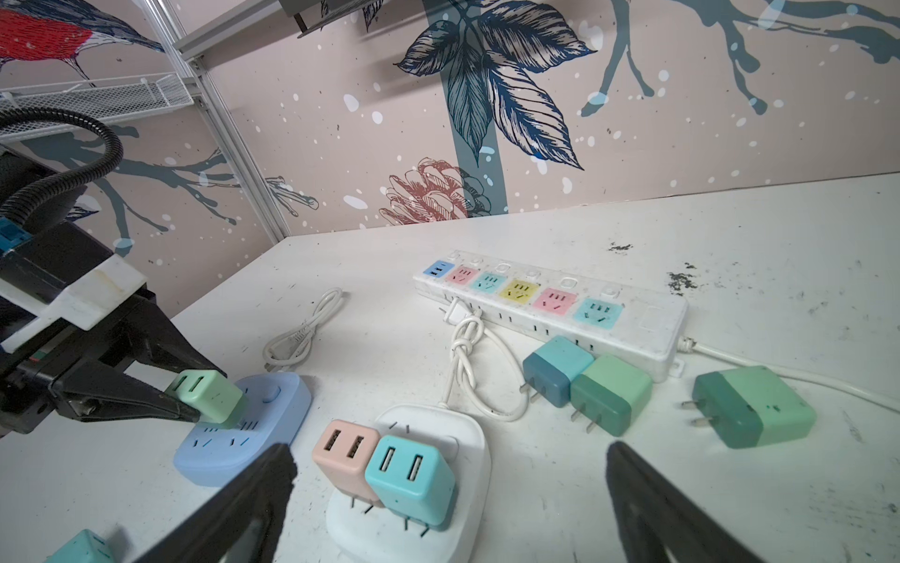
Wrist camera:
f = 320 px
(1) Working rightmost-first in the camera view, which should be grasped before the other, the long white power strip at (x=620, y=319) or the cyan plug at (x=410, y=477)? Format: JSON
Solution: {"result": "the long white power strip"}
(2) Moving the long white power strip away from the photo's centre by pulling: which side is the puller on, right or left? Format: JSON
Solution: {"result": "right"}
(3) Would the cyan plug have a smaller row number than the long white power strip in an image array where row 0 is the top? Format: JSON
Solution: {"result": "no"}
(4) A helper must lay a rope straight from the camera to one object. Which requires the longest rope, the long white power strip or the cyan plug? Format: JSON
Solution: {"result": "the long white power strip"}
